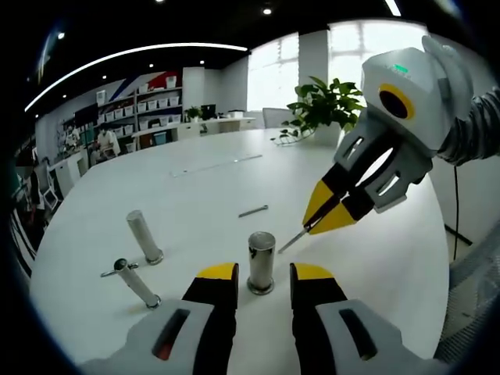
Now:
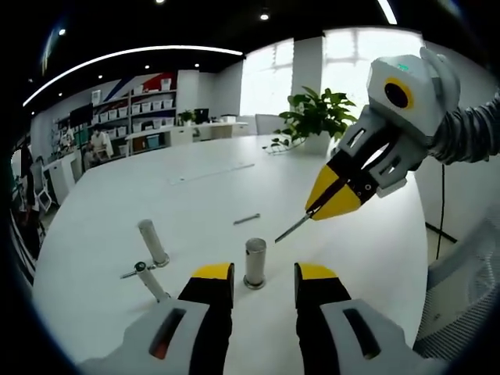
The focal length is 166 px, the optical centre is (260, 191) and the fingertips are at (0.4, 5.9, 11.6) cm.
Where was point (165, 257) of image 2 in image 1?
[158, 254]
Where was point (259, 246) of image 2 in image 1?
[266, 242]
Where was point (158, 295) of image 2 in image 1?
[145, 297]
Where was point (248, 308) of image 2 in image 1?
[253, 314]
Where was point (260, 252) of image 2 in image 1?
[267, 251]
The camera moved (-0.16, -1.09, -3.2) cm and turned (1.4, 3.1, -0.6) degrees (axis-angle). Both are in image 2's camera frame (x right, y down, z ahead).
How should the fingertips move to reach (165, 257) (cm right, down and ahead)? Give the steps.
Same point in image 1: (158, 254)
Lens distortion: large, but it has little effect on this depth
Corrected for the turn = (158, 254) rotated by (-1.4, -3.1, 0.6) degrees = (143, 260)
Disparity in x = 143 − 165 = -22 px
Pixels from centre = 143 − 260 = -117 px
Depth = (focal length × move right − pixels from centre × move ahead) / disparity = (166 × (-0.16) − (-117) × (-3.2)) / (-22) = (-26.56 − 374.4) / (-22) = -400.96 / (-22) = 18.2 cm
Right of the camera ≈ -12.7 cm
Down from the camera ≈ 8.8 cm
From the fingertips = (right, down, depth) − fingertips = (-12.7, 8.8, 18.2) − (0.4, 5.9, 11.6) = (-13.1, 2.9, 6.6) cm
Is that point where the fingertips would close? no
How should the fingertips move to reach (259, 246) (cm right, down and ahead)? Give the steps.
Same point in image 1: (266, 242)
Lens distortion: small
Corrected for the turn = (266, 242) rotated by (-1.4, -3.1, 0.6) degrees = (256, 246)
Disparity in x = 256 − 259 = -3 px, too small to triangulate
Depth ≈ 14.7 cm
Right of the camera ≈ -0.1 cm
Down from the camera ≈ 5.1 cm
From the fingertips = (right, down, depth) − fingertips = (-0.1, 5.1, 14.7) − (0.4, 5.9, 11.6) = (-0.5, -0.8, 3.1) cm
Is that point where the fingertips would close? no
